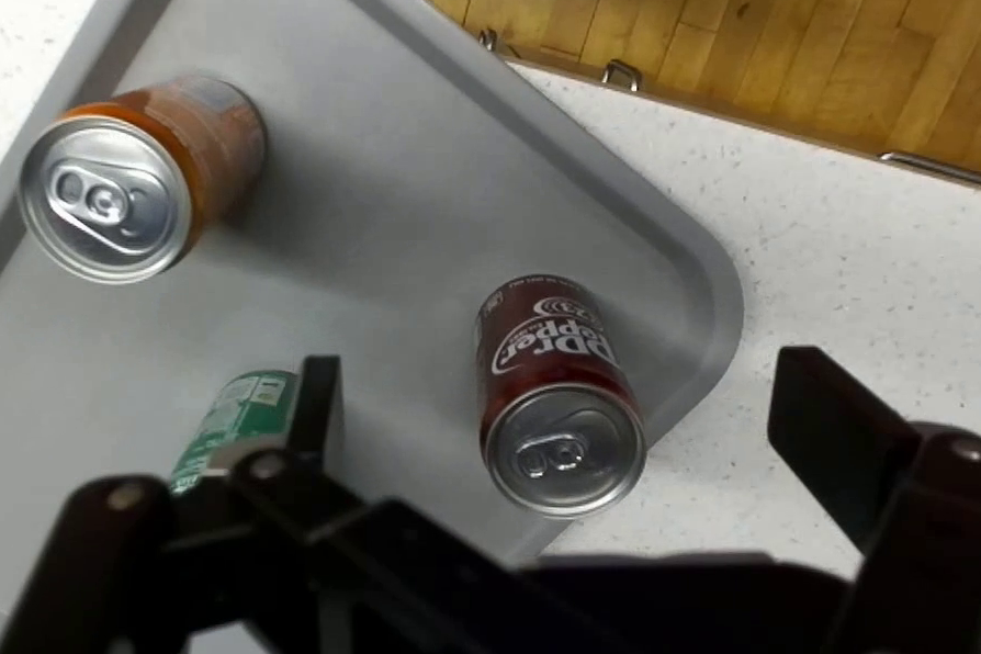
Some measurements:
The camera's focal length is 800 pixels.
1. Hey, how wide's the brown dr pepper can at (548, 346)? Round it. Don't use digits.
Five centimetres
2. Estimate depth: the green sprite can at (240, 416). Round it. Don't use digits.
Thirty-four centimetres
